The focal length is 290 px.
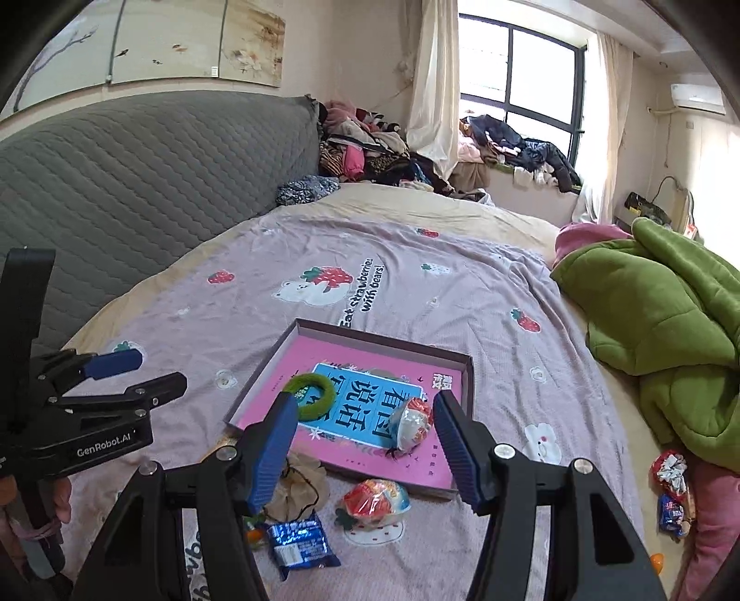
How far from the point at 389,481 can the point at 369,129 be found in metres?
2.165

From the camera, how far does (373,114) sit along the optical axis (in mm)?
2048

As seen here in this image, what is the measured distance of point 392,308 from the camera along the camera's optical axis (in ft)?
1.838

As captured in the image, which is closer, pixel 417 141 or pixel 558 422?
pixel 558 422

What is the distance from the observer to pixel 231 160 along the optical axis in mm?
893

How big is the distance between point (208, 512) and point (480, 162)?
2.775m

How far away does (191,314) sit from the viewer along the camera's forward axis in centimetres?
50.8

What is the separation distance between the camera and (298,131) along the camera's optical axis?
1.282m

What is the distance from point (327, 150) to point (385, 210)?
0.842 meters

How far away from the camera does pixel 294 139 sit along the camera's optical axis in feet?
4.136

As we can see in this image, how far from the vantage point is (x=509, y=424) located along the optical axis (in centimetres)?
35.5

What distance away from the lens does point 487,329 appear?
517mm

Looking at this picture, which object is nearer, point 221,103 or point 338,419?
point 338,419

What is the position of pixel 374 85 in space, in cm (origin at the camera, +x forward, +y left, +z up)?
(190.4, -7.0, 215.7)

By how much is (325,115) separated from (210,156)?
3.681ft

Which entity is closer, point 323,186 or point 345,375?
point 345,375

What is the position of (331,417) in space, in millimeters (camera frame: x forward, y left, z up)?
(364, 48, -125)

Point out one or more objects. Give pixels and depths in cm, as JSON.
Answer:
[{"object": "blue foil packet", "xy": [301, 541], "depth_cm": 20.6}]
